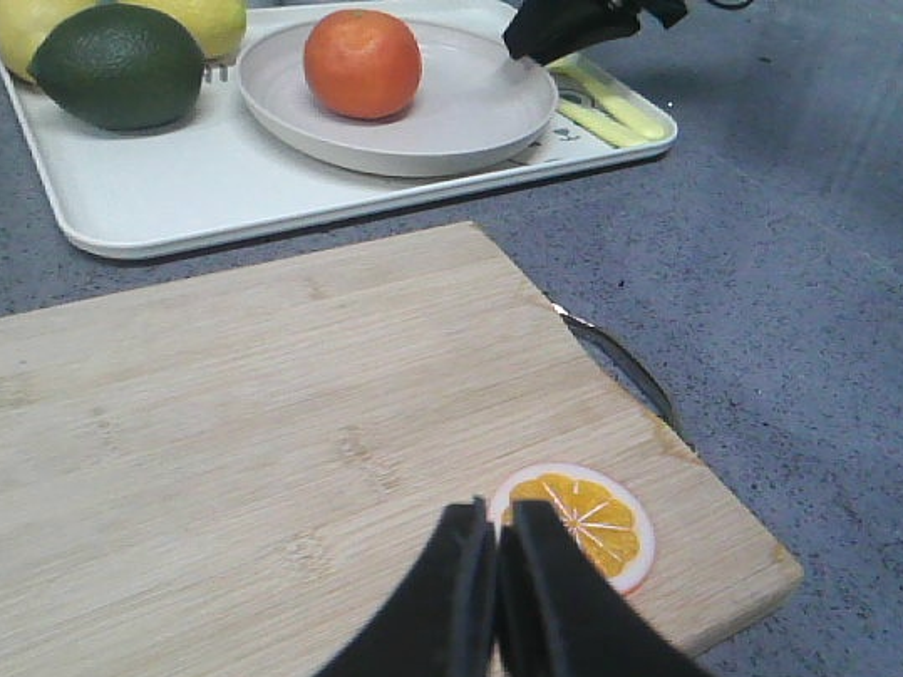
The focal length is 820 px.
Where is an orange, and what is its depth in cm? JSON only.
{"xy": [359, 54], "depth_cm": 47.8}
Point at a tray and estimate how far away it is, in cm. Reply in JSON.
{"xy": [203, 183], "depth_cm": 44.7}
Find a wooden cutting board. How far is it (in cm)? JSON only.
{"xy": [215, 461], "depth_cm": 29.3}
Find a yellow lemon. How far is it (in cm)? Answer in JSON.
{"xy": [215, 32], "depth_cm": 52.3}
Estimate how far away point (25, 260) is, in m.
0.385
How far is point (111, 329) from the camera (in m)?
0.335
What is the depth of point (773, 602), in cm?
28.4
